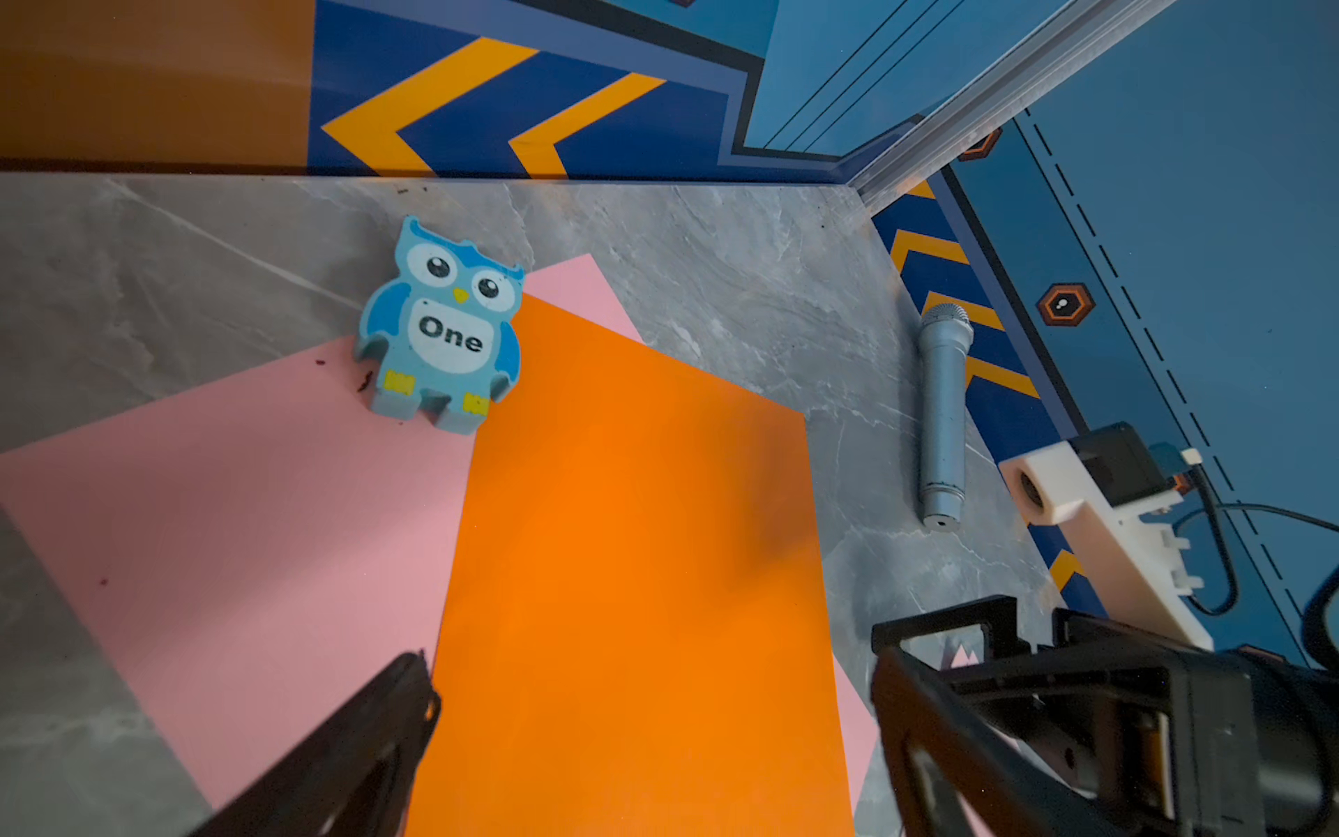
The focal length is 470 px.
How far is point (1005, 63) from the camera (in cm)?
46.2
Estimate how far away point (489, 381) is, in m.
0.173
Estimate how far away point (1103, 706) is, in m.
0.163
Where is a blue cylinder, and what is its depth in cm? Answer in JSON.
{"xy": [946, 326], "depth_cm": 45.7}
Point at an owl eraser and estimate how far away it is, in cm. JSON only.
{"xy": [434, 326], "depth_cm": 16.7}
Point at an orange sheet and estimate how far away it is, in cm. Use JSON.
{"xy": [634, 672], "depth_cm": 18.9}
